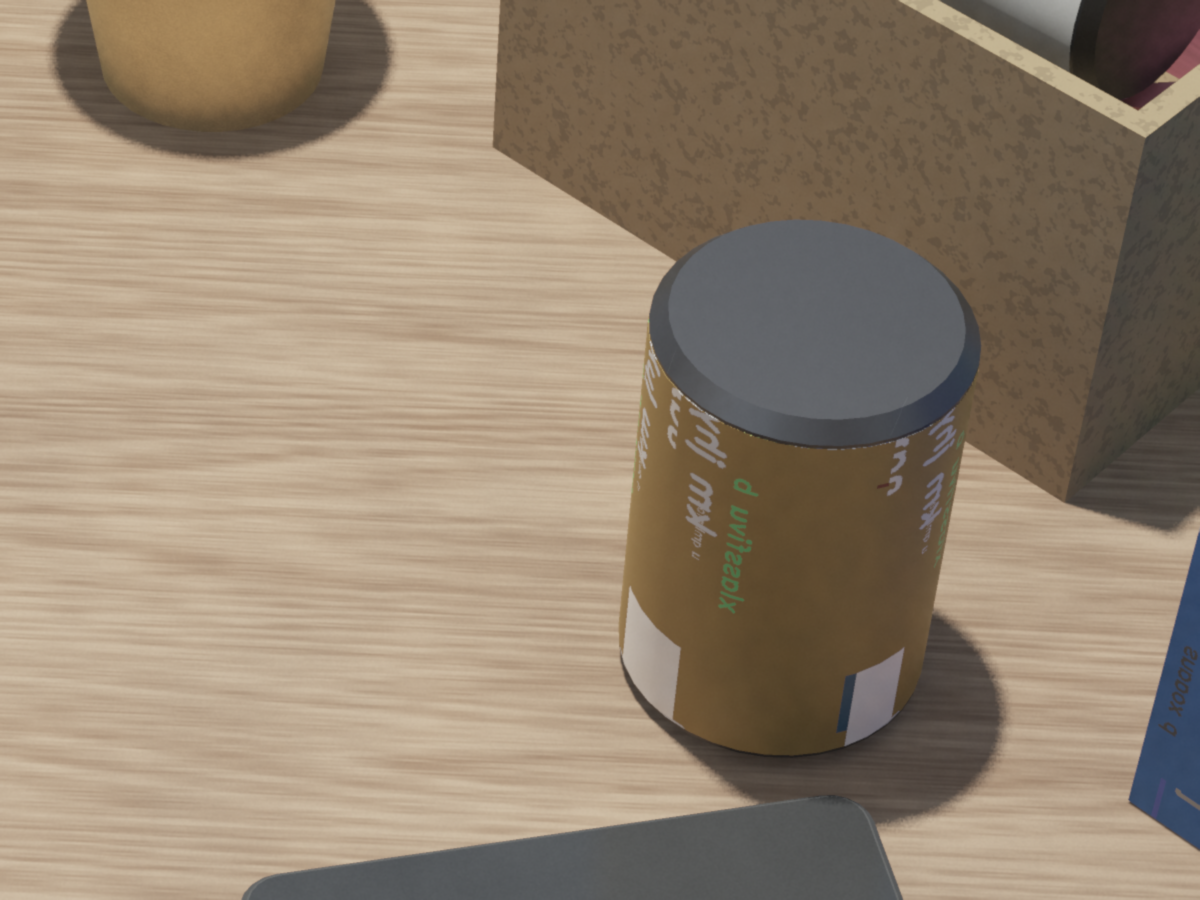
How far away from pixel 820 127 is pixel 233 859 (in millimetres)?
241

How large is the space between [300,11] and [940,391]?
0.275 m

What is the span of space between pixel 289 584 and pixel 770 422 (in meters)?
0.159

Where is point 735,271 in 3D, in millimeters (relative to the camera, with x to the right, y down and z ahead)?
(30, -40, 764)

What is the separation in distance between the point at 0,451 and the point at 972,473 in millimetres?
248

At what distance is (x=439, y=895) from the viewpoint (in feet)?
2.496

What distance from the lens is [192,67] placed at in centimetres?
94.1

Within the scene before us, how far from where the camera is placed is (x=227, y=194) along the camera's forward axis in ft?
3.090

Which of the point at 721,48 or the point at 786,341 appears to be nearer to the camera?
the point at 786,341

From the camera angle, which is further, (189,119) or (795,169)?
(189,119)

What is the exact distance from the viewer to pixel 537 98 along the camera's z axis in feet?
3.080

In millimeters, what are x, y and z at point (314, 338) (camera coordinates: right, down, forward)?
(-75, -29, 902)

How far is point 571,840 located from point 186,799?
0.090m

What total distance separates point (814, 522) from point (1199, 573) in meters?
0.085

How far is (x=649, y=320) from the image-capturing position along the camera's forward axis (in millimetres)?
756

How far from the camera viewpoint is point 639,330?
0.912 metres

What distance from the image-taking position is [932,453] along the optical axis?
0.747m

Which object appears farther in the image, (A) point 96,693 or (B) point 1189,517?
(B) point 1189,517

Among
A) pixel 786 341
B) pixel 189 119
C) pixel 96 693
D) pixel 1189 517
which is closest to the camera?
pixel 786 341

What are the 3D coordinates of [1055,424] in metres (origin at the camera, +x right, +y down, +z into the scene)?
(0.115, -0.006, 0.862)

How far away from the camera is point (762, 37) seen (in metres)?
0.864

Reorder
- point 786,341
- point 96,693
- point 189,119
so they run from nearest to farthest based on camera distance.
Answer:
point 786,341 → point 96,693 → point 189,119

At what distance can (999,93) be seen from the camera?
817mm
